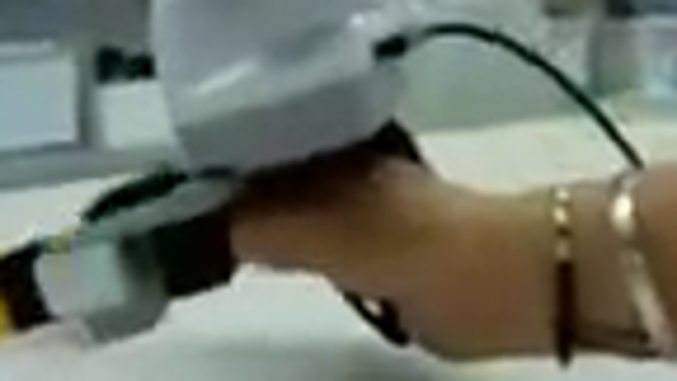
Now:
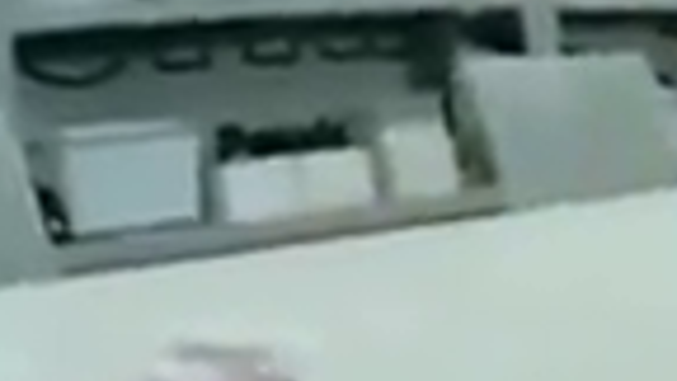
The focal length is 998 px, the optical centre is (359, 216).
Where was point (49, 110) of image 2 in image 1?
out of view
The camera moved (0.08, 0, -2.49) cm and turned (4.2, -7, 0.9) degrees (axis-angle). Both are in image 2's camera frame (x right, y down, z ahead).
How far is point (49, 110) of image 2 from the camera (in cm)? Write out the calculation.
Same point in image 1: out of view, so can't triangulate
Depth by eye ≈ 280.2 cm
